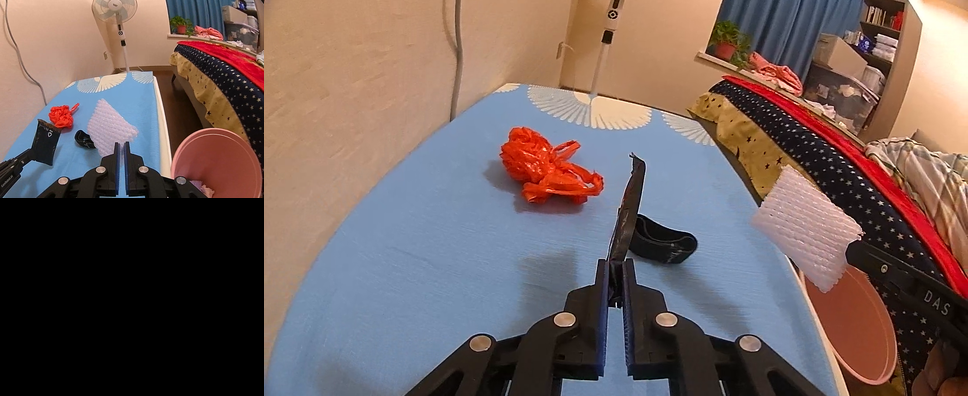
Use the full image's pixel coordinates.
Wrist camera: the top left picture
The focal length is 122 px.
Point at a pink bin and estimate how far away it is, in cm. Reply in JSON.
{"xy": [218, 165], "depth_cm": 26.1}
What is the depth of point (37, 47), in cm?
37.2
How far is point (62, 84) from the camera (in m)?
0.59
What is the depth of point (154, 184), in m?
0.06
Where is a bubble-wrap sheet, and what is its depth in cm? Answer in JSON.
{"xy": [110, 123], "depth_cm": 16.0}
